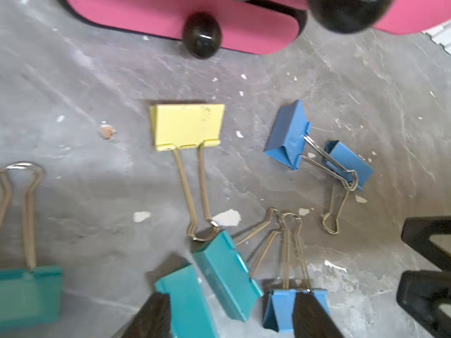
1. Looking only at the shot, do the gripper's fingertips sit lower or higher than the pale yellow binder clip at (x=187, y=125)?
lower
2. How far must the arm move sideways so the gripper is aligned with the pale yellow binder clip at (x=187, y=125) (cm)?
left: 2.9 cm
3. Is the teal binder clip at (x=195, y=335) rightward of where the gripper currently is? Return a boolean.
false
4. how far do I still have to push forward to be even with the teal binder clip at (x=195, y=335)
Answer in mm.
46 mm
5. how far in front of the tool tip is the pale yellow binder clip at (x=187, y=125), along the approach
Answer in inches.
5.2 in
